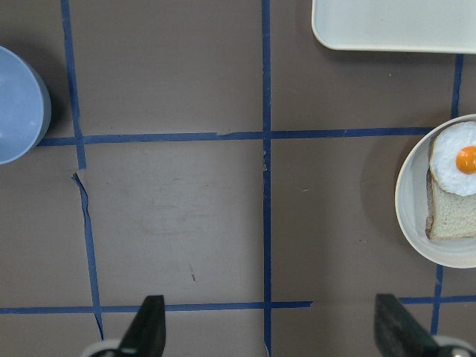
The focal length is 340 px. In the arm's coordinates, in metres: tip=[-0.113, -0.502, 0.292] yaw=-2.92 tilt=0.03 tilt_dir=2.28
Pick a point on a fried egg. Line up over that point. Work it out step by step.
Fried egg: pixel (454, 152)
Spot straight below the gripper: (247, 191)
Gap right in the image ≈ 0.255 m
Gap up in the image ≈ 0.047 m
Image right, in the arm's axes = (cos(yaw), sin(yaw)) = (cos(-2.92), sin(-2.92)) = (-0.976, -0.220)
Image up, in the arm's axes = (-sin(yaw), cos(yaw)) = (0.220, -0.976)
Move = gap right × image right + gap up × image up = 0.255 × (-0.976, -0.220) + 0.047 × (0.220, -0.976) = (-0.239, -0.102) m
Goal = tip + move = (-0.113, -0.502) + (-0.239, -0.102) = (-0.352, -0.604) m
Distance to move = √((-0.239)² + (-0.102)²) = 0.260 m
Already lined up (within 0.02 m)? 0.260 ≥ 0.02, so no
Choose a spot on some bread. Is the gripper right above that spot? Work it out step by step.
Bread: pixel (451, 212)
Spot straight below the gripper: (247, 191)
Gap right in the image ≈ 0.265 m
Gap up in the image ≈ -0.032 m
Image right, in the arm's axes = (cos(yaw), sin(yaw)) = (cos(-2.92), sin(-2.92)) = (-0.976, -0.220)
Image up, in the arm's axes = (-sin(yaw), cos(yaw)) = (0.220, -0.976)
Move = gap right × image right + gap up × image up = 0.265 × (-0.976, -0.220) + (-0.032) × (0.220, -0.976) = (-0.266, -0.027) m
Goal = tip + move = (-0.113, -0.502) + (-0.266, -0.027) = (-0.379, -0.529) m
Distance to move = √((-0.266)² + (-0.027)²) = 0.267 m
Lined up (within 0.02 m)? 0.267 ≥ 0.02, so no
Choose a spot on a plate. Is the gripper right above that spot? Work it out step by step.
Plate: pixel (455, 253)
Spot straight below the gripper: (247, 191)
Gap right in the image ≈ 0.280 m
Gap up in the image ≈ -0.091 m
Image right, in the arm's axes = (cos(yaw), sin(yaw)) = (cos(-2.92), sin(-2.92)) = (-0.976, -0.220)
Image up, in the arm's axes = (-sin(yaw), cos(yaw)) = (0.220, -0.976)
Move = gap right × image right + gap up × image up = 0.280 × (-0.976, -0.220) + (-0.091) × (0.220, -0.976) = (-0.293, 0.027) m
Goal = tip + move = (-0.113, -0.502) + (-0.293, 0.027) = (-0.406, -0.475) m
Distance to move = √((-0.293)² + 0.027²) = 0.294 m
Lined up (within 0.02 m)? 0.294 ≥ 0.02, so no
